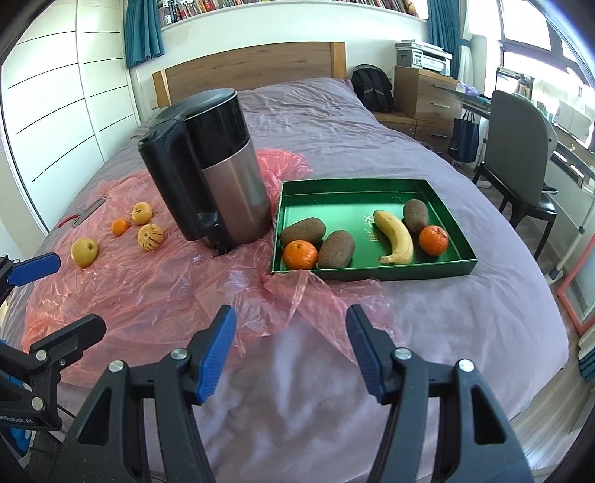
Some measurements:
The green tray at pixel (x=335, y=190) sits 0.423 m from the camera.
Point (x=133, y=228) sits 0.409 m from the camera.
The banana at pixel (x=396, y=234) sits 0.296 m from the camera.
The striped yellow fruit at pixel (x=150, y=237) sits 0.360 m from the camera.
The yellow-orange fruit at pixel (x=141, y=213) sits 0.421 m from the camera.
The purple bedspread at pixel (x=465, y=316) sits 0.210 m from the camera.
